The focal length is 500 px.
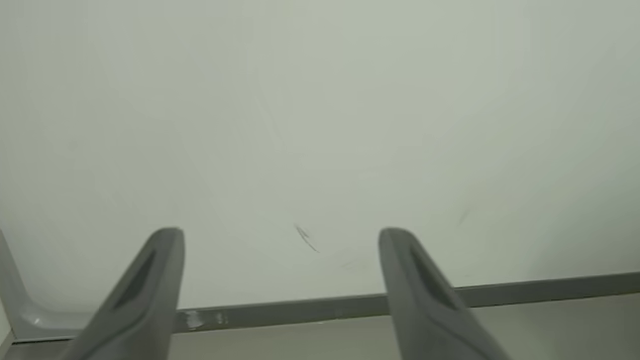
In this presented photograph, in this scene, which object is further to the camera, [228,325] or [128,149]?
[228,325]

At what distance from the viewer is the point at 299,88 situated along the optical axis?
69.1cm

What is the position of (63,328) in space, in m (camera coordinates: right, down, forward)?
(-0.397, 0.231, 0.737)

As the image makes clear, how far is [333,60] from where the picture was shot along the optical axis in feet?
2.23

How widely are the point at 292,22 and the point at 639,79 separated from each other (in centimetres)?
52.4

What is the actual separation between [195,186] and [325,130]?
0.21 meters

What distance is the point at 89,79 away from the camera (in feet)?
2.12

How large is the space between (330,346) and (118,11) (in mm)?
597

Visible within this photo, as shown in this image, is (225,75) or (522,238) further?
(522,238)

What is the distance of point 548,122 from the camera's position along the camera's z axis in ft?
2.50

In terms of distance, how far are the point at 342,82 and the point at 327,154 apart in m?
0.11

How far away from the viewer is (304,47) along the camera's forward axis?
66.8 cm

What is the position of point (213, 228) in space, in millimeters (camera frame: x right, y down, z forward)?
(-168, 77, 768)

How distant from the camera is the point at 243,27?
0.65 metres

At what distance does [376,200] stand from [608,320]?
0.47 m

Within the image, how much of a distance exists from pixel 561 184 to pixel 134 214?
67.8cm

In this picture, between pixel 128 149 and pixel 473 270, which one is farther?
pixel 473 270

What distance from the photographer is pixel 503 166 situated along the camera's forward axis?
0.79 m

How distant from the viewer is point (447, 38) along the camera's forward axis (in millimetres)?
687

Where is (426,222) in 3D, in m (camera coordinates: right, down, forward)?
(0.172, 0.070, 0.811)

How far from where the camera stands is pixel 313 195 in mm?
766
